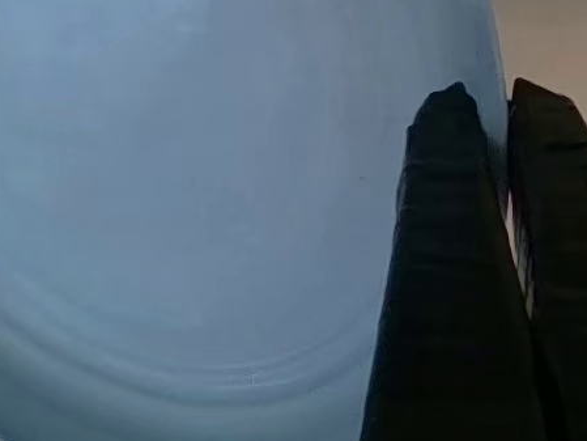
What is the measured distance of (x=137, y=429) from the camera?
0.208 metres

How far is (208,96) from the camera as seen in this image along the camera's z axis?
17.7 cm

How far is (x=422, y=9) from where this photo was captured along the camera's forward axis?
13.4cm

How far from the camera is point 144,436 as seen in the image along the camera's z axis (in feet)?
0.677

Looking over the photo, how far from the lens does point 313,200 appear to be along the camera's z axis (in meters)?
0.170

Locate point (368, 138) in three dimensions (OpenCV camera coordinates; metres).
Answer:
(0.014, -0.015, 0.156)

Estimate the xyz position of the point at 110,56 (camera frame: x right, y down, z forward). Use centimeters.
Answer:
(-3.8, -3.5, 18.5)

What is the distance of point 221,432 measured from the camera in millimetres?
194

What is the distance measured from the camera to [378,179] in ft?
0.514

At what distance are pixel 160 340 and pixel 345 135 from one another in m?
0.075

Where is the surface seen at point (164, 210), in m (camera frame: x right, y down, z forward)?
(-0.028, -0.003, 0.195)

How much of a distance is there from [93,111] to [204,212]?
0.033 metres

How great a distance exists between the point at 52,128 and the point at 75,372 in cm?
5.9

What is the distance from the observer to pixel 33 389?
21.9cm

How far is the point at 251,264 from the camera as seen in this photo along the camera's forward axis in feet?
0.608
